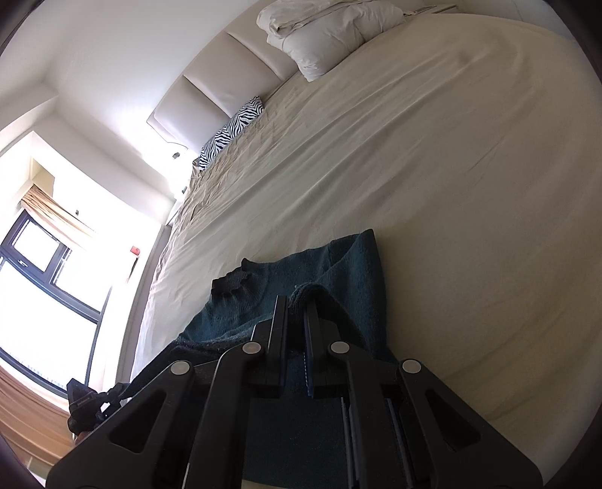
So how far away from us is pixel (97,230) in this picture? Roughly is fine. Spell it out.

one hundred ninety-four centimetres

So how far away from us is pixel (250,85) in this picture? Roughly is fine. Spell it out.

one hundred thirty centimetres

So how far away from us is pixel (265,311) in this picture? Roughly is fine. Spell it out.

thirty-five centimetres

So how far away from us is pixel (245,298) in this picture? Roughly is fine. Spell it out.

thirty-nine centimetres

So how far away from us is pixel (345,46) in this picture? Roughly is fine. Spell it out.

seventy-three centimetres

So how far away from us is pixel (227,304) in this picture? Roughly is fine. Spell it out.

forty-two centimetres

